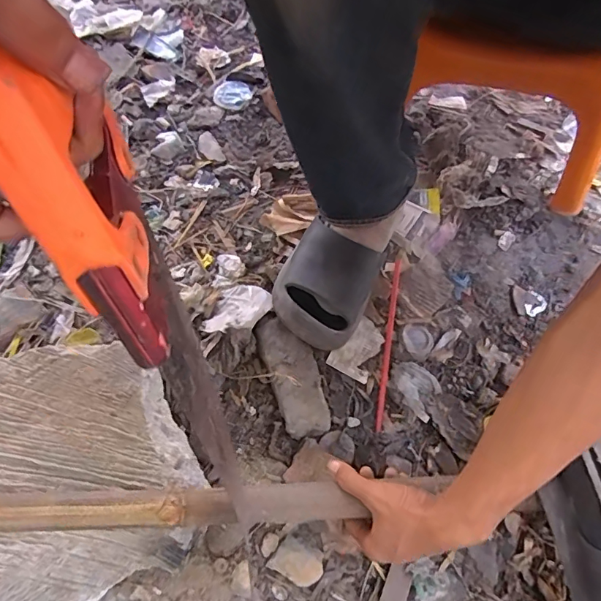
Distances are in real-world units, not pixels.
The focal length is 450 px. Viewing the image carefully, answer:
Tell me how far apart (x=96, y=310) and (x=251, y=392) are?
38.1cm

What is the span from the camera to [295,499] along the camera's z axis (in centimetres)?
46.7

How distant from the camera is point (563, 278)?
0.615 metres

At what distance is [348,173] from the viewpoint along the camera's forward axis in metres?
0.422

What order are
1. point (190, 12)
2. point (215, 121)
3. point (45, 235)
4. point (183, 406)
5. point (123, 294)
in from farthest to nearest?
1. point (190, 12)
2. point (215, 121)
3. point (183, 406)
4. point (123, 294)
5. point (45, 235)

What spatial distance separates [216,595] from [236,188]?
552 millimetres

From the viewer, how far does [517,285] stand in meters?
0.610

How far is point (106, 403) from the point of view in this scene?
1.678ft

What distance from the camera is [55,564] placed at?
470 mm

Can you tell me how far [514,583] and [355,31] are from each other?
556 millimetres

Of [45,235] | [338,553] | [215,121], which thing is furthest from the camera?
[215,121]

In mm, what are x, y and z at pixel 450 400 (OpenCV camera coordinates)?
(189, 126, 572)

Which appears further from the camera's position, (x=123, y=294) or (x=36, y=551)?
(x=36, y=551)

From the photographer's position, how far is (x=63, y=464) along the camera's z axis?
0.505 metres

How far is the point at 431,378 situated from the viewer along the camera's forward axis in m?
0.583

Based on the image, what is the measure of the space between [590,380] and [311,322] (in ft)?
1.016

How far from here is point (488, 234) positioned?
2.124 ft

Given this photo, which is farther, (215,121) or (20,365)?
(215,121)

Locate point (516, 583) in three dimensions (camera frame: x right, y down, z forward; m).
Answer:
(0.235, 0.307, 0.495)

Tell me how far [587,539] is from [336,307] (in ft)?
1.098

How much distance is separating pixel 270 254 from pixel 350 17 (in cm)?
40.6

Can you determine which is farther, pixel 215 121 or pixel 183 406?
pixel 215 121

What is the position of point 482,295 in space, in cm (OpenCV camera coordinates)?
(24.3, -0.7, 60.7)
